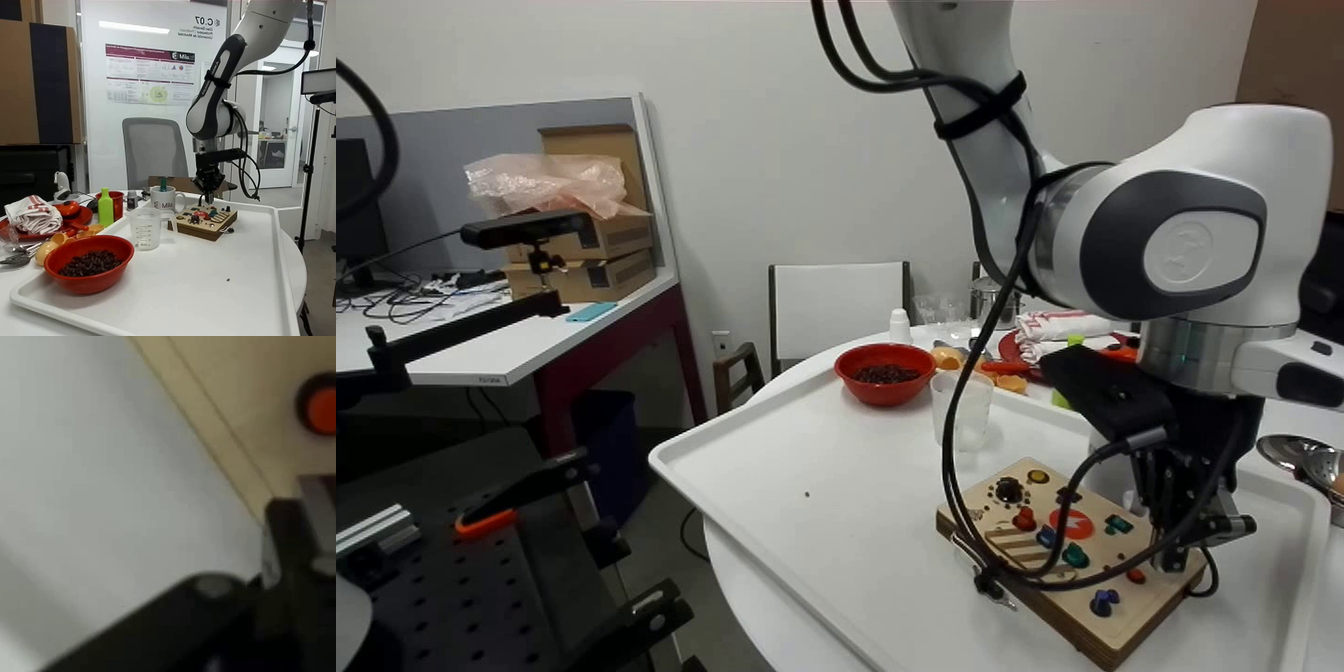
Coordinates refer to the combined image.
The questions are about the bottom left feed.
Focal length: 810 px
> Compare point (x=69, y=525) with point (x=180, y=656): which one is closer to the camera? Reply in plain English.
It looks like point (x=180, y=656) is nearer.
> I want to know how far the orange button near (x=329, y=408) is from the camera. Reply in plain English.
Looks like 16.4cm.
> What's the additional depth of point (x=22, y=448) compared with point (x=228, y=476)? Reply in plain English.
Estimated 4.0cm.
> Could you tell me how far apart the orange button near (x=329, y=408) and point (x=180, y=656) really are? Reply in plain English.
Close to 7.6cm.
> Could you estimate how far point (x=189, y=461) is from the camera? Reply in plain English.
Point (x=189, y=461) sits about 21.3cm away.
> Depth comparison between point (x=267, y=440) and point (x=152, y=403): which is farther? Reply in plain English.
Point (x=152, y=403), I'd say.
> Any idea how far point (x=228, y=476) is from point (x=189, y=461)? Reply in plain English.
The distance is about 3.6cm.
